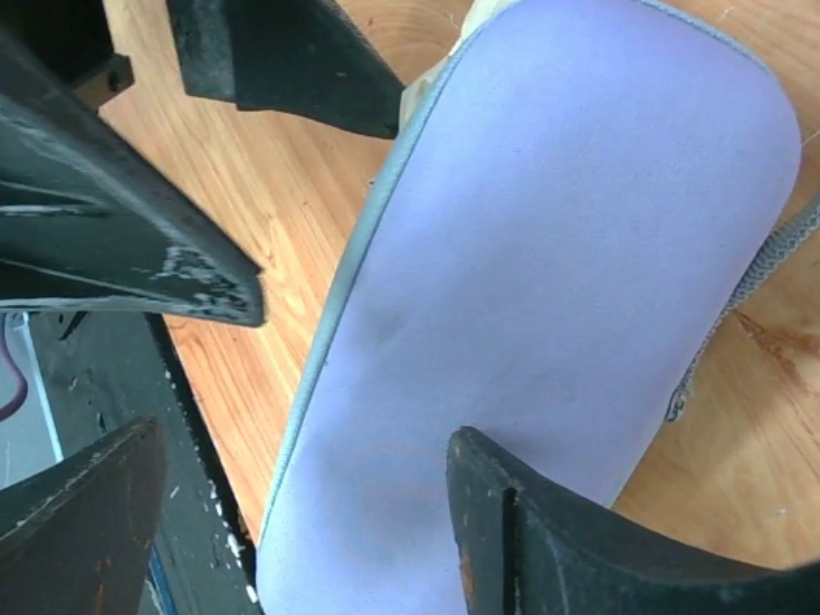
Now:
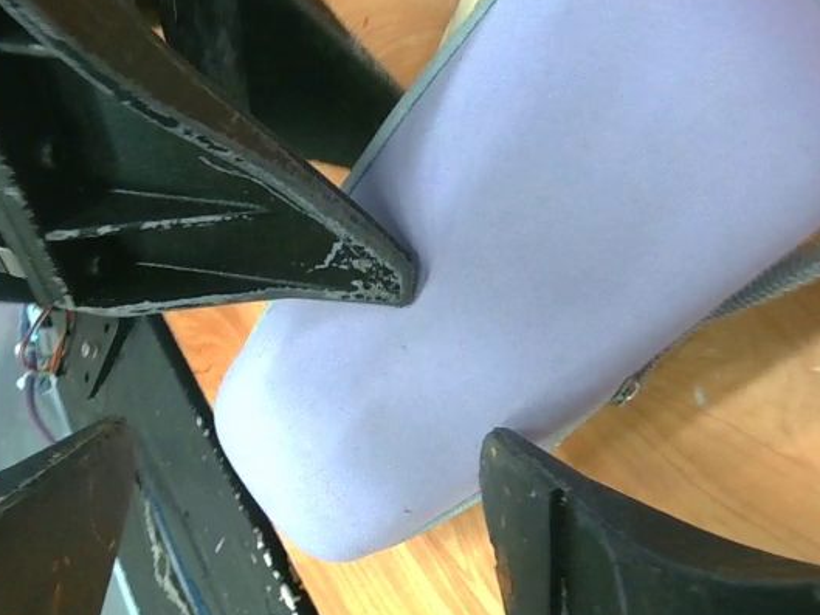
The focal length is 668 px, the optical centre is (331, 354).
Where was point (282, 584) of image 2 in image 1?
[230, 534]
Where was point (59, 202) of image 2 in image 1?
moved
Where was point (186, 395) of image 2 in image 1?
[158, 349]
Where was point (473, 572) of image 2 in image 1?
hidden
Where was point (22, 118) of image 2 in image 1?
moved
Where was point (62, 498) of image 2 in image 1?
on the gripper
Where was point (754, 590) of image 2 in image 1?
on the gripper
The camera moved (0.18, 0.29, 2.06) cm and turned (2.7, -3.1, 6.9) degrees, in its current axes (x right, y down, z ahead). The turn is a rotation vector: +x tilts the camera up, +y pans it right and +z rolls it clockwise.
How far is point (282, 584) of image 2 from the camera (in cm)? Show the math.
Same point in image 1: (230, 534)
Lens distortion: small
With the camera's turn undone = (230, 534) rotated by (-2.7, 3.1, -6.9) degrees = (290, 576)
Disparity in x = 290 - 282 = 8 px, too small to triangulate
Depth ~ 27.7 cm
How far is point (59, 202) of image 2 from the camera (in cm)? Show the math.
Same point in image 1: it moved, so can't triangulate
Depth ~ 13.8 cm
